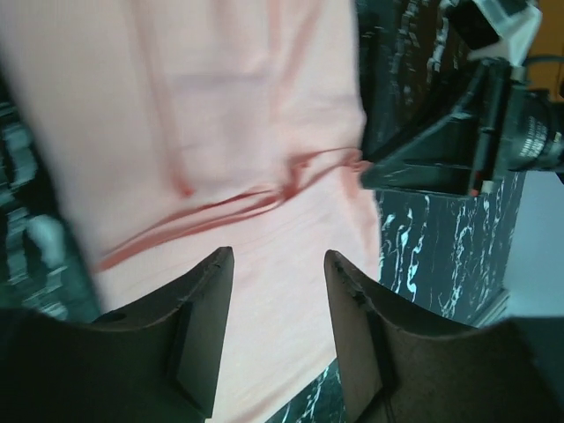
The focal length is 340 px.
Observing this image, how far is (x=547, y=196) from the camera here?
66.9cm

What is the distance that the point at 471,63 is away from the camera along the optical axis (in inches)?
9.78

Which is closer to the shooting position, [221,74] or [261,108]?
[221,74]

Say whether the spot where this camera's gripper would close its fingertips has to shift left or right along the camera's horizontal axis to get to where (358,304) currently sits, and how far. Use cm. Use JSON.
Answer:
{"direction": "right", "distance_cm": 2.2}

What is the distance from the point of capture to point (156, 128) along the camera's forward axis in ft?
0.57

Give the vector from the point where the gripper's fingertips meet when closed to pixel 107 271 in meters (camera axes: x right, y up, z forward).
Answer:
(-0.087, -0.009, 0.023)

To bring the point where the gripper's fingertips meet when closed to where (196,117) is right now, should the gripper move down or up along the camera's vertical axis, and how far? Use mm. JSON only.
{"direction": "up", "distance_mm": 71}

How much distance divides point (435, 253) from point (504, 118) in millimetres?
263

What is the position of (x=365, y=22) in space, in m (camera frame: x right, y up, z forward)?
(0.065, 0.154, 0.272)

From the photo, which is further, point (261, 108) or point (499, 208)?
point (499, 208)

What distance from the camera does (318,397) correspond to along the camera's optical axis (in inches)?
14.37

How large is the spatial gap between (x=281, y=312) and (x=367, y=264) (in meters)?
0.10

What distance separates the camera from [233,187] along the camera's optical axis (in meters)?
0.20

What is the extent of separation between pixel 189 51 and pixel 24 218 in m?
0.11

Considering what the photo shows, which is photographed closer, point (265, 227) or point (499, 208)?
point (265, 227)

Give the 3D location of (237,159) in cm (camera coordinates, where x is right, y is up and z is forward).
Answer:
(-2.7, 3.2, 19.9)

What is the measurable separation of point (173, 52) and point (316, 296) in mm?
211

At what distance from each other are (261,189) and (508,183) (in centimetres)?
56.5

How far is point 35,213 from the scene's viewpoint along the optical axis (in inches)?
6.32

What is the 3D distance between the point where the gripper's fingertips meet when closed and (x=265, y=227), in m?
0.08

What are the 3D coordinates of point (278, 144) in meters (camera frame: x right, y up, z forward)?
(-0.003, 0.046, 0.228)

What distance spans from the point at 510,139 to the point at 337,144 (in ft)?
0.41

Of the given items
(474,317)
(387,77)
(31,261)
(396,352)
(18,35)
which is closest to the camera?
(396,352)

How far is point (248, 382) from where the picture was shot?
0.864 feet

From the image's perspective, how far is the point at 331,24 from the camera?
23.8 centimetres

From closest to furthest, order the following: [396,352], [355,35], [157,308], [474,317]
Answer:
[396,352] < [157,308] < [355,35] < [474,317]

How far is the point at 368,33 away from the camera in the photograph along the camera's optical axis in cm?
27.8
